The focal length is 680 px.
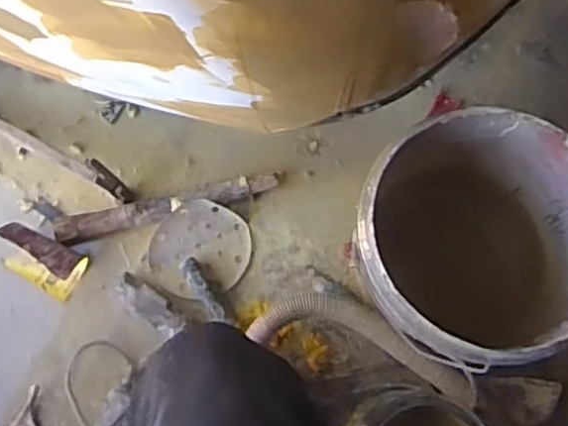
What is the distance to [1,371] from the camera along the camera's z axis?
0.935m

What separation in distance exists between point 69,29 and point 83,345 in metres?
0.608

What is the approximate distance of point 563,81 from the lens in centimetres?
103.0

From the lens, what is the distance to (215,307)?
0.919 meters

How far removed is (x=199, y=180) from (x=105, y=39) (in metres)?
0.579

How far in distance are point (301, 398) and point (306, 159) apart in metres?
0.378

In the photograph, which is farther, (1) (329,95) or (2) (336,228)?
(2) (336,228)

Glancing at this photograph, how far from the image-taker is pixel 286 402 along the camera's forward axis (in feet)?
2.284

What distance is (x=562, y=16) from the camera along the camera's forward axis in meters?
1.044

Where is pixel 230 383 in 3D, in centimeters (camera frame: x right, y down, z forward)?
(-5.2, 15.9, 67.7)

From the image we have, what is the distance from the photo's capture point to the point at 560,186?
0.799 m

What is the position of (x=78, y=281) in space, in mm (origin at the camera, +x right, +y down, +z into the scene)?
(-285, 91, 958)

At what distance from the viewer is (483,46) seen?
1.026m

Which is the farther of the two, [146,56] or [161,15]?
[146,56]

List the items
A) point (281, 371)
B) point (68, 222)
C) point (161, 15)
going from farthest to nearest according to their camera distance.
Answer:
point (68, 222) > point (281, 371) > point (161, 15)

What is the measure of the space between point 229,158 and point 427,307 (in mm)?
368

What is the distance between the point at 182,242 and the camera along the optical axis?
95.5 centimetres

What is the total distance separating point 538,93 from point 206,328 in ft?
2.040

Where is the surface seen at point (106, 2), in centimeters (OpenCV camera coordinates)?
(-9.5, -11.3, 35.0)

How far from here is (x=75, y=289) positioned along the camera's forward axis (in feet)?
3.141

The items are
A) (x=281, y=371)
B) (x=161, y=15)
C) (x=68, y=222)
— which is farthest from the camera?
(x=68, y=222)

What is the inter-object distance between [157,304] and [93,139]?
0.272 metres
